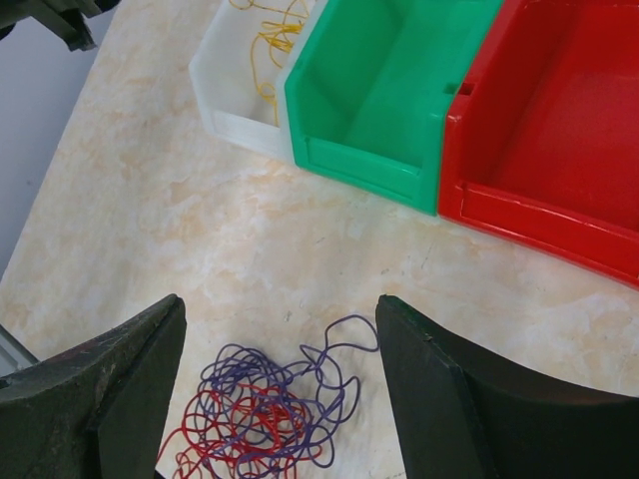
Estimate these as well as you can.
Query: Suppose the lens faces north horizontally: is the red bin near (580, 172) more to the west or east of the image centre?
Result: East.
Query: If you read the photo like a line of Hebrew text, does the red bin near (580, 172) come before or after the middle?
Result: Before.
